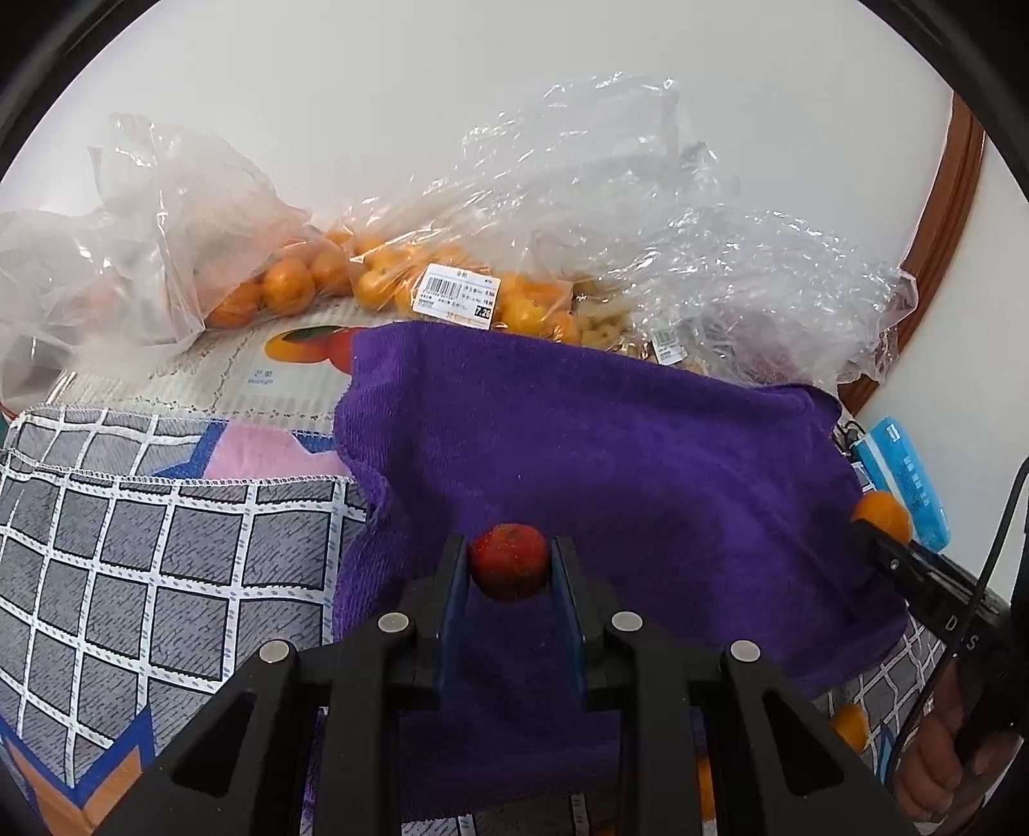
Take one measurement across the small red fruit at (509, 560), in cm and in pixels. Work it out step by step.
True span ≈ 2.3 cm
Endpoints: (509, 523), (509, 600)
Span in pixels = 600 - 523 = 77 px
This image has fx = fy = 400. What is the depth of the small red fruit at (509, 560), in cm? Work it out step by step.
Depth = focal length * true span / span in pixels = 400 * 2.3 / 77 = 11.9 cm
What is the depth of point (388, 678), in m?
0.06
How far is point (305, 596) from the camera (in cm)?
12.3
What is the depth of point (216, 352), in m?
0.19
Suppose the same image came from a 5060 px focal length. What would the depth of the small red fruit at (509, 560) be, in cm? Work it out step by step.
Depth = focal length * true span / span in pixels = 5060 * 2.3 / 77 = 151.1 cm
